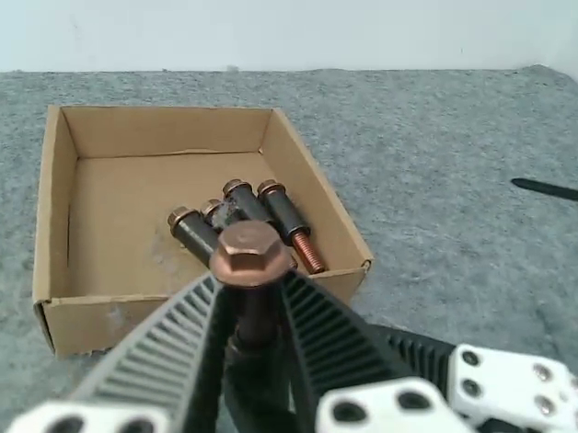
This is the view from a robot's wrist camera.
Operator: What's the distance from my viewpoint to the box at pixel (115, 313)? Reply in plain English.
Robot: About 175 mm.
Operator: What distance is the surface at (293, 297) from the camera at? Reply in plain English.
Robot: Looks like 104 mm.
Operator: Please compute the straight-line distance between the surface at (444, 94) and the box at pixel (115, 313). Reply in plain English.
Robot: They're about 438 mm apart.
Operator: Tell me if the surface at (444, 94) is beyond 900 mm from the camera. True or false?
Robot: False
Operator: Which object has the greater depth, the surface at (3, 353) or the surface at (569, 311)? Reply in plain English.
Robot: The surface at (569, 311) is further.
